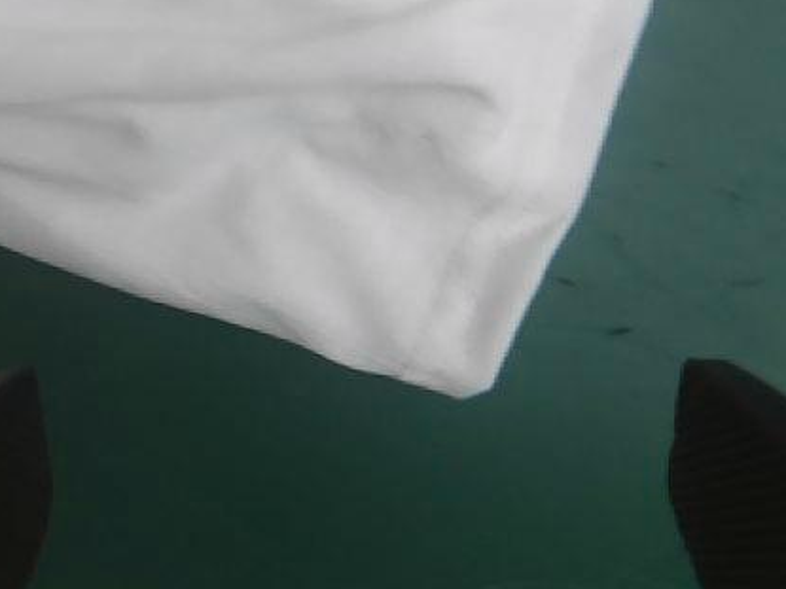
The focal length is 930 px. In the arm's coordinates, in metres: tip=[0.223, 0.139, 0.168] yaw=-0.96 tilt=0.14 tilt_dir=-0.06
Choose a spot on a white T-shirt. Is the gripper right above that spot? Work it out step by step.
White T-shirt: pixel (258, 50)
Going straight down, the gripper lands at: (310, 235)
Offset right in the picture ≈ -0.011 m
Offset up in the picture ≈ 0.040 m
Picture right, in the arm's axes = (cos(yaw), sin(yaw)) = (cos(-0.96), sin(-0.96)) = (0.574, -0.819)
Picture up, in the arm's axes = (-sin(yaw), cos(yaw)) = (0.819, 0.574)
Move = offset right × picture right + offset up × picture up = -0.011 × (0.574, -0.819) + 0.040 × (0.819, 0.574) = (0.026, 0.032) m
Target = tip + move = (0.223, 0.139) + (0.026, 0.032) = (0.249, 0.171) m
Distance to move = √(0.026² + 0.032²) = 0.041 m
Lined up (within 0.02 m)? 0.041 ≥ 0.02, so no
